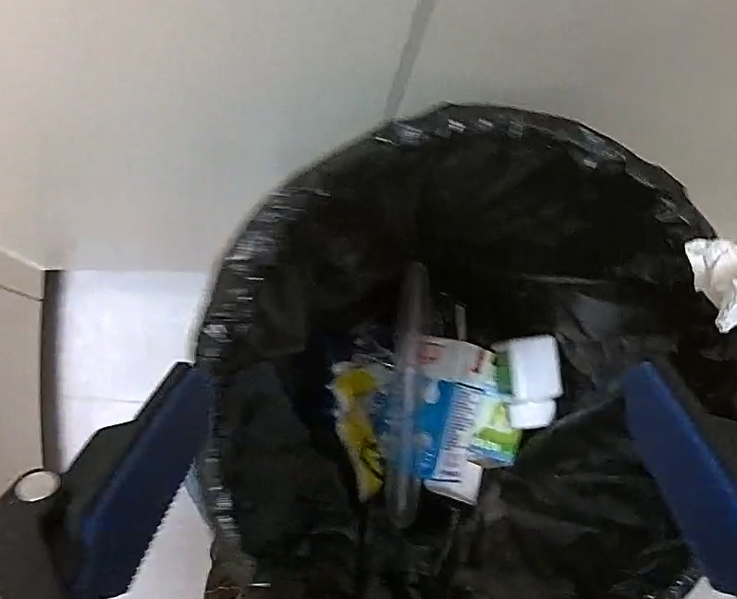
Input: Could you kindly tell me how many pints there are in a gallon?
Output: There are eight pints in a gallon.
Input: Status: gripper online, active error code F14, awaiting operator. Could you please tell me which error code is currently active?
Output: F14
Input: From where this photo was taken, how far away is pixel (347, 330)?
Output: Pixel (347, 330) has a depth from the camera of 44.1 cm.
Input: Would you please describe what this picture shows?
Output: A robot gripper is positioned over a round bin lined with a black plastic bag, with some colourful packaging and a long clear item inside.
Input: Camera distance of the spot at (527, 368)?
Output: The spot at (527, 368) has a depth from the camera of 41.7 cm.
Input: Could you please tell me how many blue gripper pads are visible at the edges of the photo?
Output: Two gripper pads
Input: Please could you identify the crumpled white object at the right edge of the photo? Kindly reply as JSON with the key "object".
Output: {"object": "crumpled white tissue or paper"}
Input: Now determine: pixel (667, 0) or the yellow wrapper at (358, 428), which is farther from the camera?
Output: From the camera's viewpoint, the farther of pixel (667, 0) and the yellow wrapper at (358, 428) is the yellow wrapper at (358, 428).
